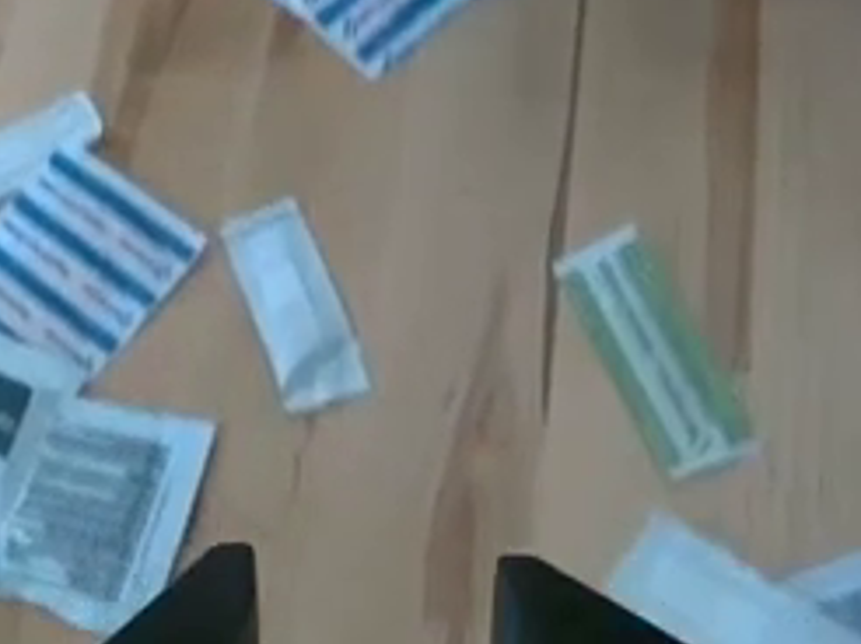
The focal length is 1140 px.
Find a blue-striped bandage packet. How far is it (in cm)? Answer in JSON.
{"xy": [82, 253], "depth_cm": 31.0}
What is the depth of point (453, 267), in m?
0.280
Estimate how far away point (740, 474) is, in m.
0.242
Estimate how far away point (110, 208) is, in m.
0.313
